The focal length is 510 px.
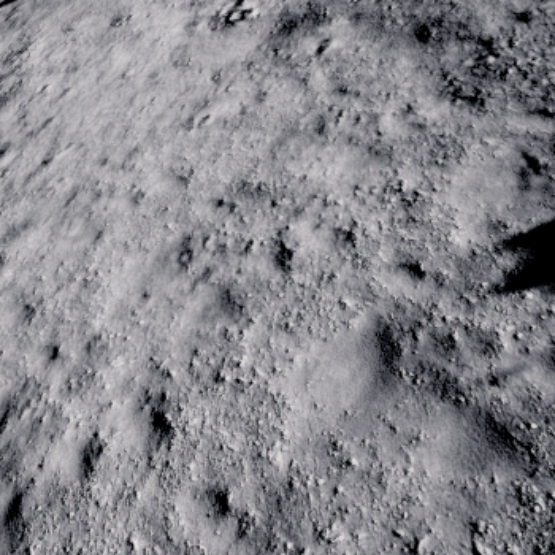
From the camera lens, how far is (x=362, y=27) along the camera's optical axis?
13.8 metres

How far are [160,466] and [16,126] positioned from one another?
13421 mm

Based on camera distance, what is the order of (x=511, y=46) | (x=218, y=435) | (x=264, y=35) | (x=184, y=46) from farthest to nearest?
(x=184, y=46) > (x=264, y=35) > (x=511, y=46) > (x=218, y=435)

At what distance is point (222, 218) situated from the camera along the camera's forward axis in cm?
952

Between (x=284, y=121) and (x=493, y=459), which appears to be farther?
(x=284, y=121)

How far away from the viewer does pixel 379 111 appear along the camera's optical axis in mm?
10743

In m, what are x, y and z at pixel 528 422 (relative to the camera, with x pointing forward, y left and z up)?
(5.44, -2.55, -1.50)

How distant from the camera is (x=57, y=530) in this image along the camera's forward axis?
5.80 metres

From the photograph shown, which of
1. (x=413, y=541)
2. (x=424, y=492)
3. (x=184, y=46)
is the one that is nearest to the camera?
(x=413, y=541)

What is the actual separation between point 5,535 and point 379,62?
11.8m

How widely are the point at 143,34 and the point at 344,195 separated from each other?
42.5ft

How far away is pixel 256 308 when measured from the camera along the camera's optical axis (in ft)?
25.2

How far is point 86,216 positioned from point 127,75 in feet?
23.3

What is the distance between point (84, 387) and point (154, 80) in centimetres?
1067

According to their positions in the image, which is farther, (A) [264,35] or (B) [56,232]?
(A) [264,35]

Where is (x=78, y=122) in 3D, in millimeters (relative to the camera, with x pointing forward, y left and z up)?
(14258, 5750, 4432)

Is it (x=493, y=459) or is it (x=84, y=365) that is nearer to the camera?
(x=493, y=459)

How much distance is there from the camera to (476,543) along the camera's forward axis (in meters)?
4.73

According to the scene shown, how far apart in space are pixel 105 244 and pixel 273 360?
15.7 ft

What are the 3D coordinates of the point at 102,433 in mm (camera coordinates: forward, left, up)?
(6706, 2427, -2158)

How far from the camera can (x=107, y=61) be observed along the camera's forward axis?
17152 millimetres

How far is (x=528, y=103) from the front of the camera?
31.5ft

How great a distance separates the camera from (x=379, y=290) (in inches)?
290
